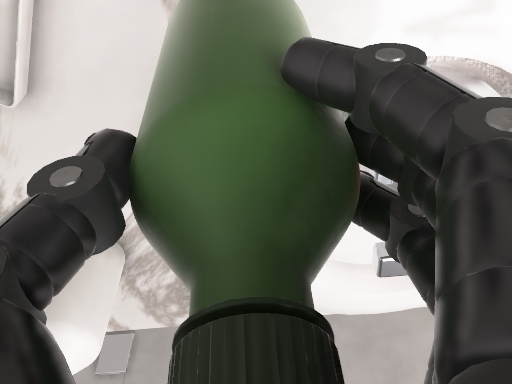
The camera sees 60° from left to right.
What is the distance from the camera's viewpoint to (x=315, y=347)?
79 mm

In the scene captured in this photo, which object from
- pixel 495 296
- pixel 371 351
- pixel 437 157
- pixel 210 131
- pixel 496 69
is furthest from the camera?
pixel 371 351

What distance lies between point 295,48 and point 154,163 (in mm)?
46

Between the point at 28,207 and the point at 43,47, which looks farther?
the point at 43,47

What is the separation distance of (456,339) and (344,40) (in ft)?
1.072

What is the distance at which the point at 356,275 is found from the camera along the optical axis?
1.792 feet

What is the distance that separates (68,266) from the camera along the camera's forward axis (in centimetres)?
10.2

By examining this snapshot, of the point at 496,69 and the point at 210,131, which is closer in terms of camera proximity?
the point at 210,131

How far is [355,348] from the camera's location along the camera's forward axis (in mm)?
1389

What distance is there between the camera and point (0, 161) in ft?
1.574

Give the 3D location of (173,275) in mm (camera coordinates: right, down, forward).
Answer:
(-113, 114, 604)

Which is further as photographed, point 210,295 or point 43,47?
point 43,47

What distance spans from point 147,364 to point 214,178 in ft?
4.792

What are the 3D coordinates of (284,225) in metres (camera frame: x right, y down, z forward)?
(0.006, 0.008, 0.100)

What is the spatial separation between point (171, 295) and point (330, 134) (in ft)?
1.842

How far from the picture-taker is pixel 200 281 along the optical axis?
0.096 m

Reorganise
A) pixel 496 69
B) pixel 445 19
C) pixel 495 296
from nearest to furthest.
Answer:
pixel 495 296 → pixel 445 19 → pixel 496 69

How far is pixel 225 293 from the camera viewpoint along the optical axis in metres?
0.088

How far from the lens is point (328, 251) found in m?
0.113

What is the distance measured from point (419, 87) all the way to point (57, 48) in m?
0.398

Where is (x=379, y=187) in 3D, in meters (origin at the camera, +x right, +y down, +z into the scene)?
(0.038, -0.001, 0.137)

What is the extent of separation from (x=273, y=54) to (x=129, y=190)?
56mm

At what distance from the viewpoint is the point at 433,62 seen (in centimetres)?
38.0
